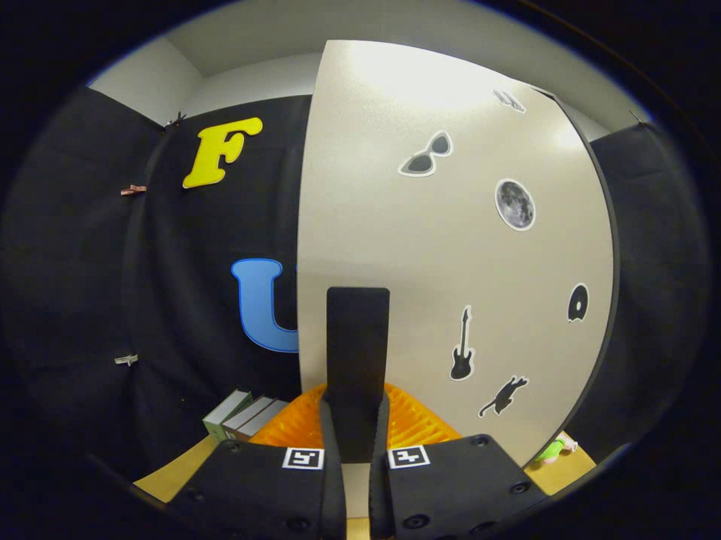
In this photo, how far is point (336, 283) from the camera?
17.4cm

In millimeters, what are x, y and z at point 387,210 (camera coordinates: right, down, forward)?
(21, -51, 179)

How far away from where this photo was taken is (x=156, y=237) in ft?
1.984

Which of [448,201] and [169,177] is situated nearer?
[448,201]

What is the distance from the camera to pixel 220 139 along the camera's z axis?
2.136 feet

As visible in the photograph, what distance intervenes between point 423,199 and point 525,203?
0.332ft

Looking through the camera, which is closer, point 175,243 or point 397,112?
point 397,112

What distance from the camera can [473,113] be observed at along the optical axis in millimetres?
179

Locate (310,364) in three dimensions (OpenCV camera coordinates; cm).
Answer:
(-3.7, 8.2, 17.0)

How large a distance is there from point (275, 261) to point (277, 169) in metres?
0.323

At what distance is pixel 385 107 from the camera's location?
17.9 cm

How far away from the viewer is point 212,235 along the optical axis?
0.642 metres

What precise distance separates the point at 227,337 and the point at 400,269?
65.8cm

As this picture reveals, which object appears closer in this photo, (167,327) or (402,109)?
(402,109)

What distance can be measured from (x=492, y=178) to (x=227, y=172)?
2.507 feet

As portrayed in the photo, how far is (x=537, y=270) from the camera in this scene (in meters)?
0.181

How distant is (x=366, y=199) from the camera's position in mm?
178

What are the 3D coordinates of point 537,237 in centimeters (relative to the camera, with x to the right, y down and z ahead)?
(16.1, -3.6, 18.1)

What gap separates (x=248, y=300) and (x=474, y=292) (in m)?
0.621

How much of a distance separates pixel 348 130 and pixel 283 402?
549 millimetres

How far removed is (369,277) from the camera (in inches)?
6.97
